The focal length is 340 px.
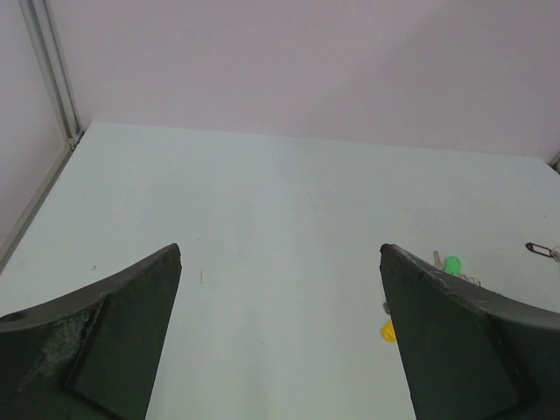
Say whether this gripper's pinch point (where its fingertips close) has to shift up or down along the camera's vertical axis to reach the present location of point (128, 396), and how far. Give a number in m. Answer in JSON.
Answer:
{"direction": "down", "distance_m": 0.037}

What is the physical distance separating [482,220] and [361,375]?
0.432m

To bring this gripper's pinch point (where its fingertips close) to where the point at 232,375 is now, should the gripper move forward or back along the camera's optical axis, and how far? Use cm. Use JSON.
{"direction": "forward", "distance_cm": 21.7}

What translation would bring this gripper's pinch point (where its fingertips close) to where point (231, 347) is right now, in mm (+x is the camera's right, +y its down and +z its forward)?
(-57, 136, 239)

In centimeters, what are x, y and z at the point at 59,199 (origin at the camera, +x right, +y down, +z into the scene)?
(-33.1, -1.9, 50.2)

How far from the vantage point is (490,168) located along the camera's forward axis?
2.661 ft

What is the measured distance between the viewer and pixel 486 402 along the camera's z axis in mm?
74

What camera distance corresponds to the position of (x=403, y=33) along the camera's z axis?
2.117 feet

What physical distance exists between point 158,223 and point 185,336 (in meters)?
0.185

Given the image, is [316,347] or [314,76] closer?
[316,347]

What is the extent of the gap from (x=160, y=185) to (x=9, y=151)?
0.720 ft

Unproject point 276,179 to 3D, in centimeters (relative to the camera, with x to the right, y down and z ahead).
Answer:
(-1.3, -6.1, 63.3)

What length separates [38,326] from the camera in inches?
2.53

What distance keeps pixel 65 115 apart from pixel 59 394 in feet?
2.402

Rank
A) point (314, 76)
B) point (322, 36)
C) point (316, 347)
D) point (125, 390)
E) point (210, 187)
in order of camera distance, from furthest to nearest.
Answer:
point (314, 76), point (322, 36), point (210, 187), point (316, 347), point (125, 390)

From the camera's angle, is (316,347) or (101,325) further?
(316,347)

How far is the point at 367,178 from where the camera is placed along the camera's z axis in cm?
68.9

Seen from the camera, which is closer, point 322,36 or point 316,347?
point 316,347

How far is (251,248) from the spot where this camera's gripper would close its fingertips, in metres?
0.357

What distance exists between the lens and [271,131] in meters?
0.752

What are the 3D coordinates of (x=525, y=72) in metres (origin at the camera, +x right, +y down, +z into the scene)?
(0.523, -0.303, 0.730)

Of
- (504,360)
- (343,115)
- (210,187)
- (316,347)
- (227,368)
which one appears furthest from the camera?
(343,115)

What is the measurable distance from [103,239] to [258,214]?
0.227 metres

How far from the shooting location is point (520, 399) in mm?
66

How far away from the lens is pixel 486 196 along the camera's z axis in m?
0.718

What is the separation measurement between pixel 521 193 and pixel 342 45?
512 mm

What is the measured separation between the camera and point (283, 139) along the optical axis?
0.737 m
